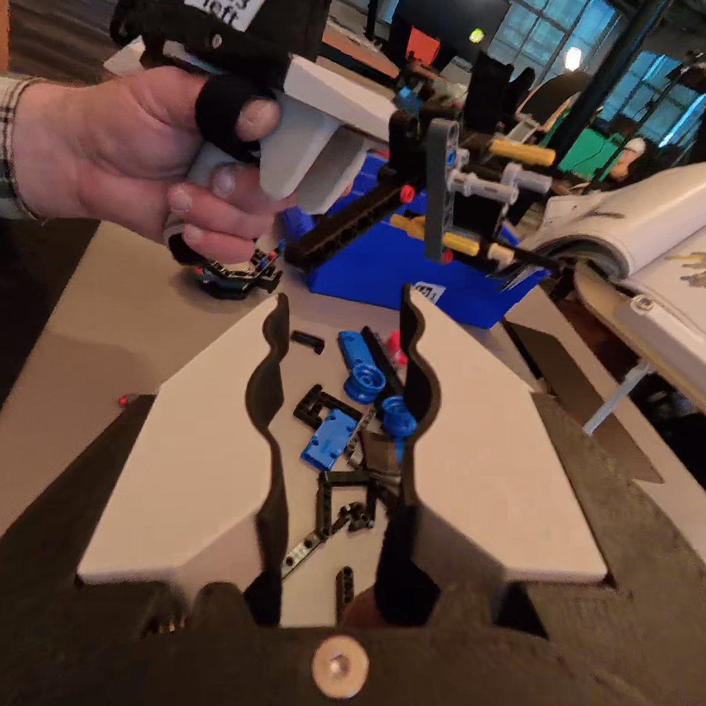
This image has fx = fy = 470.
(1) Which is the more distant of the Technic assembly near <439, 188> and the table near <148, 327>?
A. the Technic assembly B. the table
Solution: B
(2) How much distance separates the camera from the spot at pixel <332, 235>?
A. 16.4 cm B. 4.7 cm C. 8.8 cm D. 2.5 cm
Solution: A
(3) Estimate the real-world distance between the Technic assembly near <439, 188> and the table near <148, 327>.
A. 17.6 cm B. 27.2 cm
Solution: B
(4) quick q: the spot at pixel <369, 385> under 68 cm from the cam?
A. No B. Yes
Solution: B
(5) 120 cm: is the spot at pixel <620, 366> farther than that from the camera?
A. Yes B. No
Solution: A
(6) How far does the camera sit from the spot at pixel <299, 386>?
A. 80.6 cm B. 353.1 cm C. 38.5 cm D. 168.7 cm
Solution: C
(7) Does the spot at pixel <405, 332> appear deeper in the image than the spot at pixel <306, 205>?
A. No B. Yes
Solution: A
